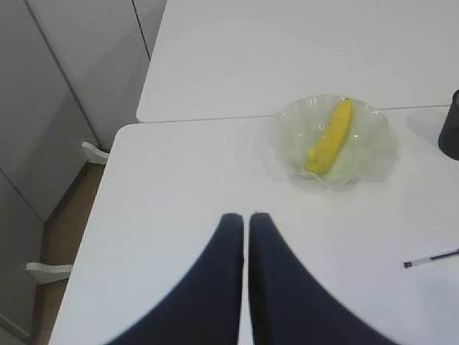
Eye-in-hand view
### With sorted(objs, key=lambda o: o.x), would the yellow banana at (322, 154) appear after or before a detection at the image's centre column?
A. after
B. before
A

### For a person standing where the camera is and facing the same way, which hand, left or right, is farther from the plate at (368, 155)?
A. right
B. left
B

